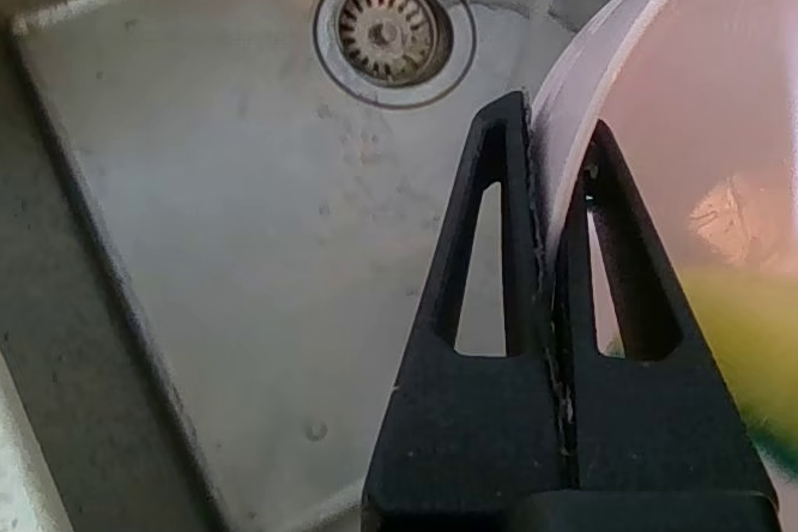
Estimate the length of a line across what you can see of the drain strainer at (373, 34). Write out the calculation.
Actual size ≈ 11.3 cm
Edge pixels: (315, 34), (472, 34)
Apparent size = 472 − 315 = 157 px
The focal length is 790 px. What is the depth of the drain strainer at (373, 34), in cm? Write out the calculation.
Depth = focal length × actual size / apparent size = 790 × 11.3 / 157 = 56.9 cm
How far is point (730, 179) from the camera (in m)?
0.17
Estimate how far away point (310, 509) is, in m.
0.45
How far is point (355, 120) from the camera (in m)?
0.54
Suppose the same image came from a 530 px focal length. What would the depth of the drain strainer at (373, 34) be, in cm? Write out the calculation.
Depth = focal length × actual size / apparent size = 530 × 11.3 / 157 = 38.1 cm
